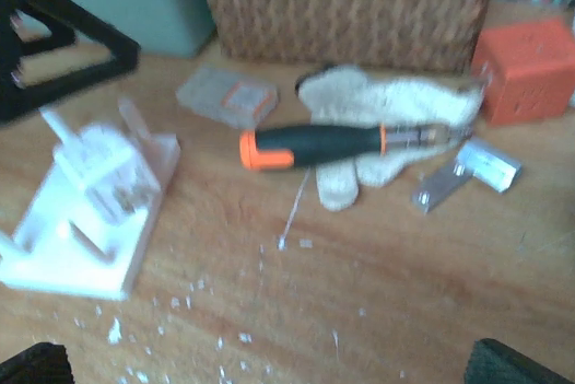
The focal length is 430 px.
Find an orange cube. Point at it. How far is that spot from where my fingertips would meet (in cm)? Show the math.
Where the fingertips would meet: pixel (268, 361), depth ≈ 9.6 cm
Orange cube: pixel (534, 64), depth ≈ 31.4 cm
Ahead = object depth − fingertip depth = 31.4 − 9.6 = 21.8 cm
Right of the fingertips ≈ 20.1 cm
Down from the fingertips ≈ -14.5 cm
Distance = √(ahead² + right² + down²) = √(21.8² + 20.1² + (-14.5)²) = 33.0 cm
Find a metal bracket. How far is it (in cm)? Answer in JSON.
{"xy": [480, 161], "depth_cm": 32.7}
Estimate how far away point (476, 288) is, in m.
0.29
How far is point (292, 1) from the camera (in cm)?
38.6
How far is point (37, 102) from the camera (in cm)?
19.0
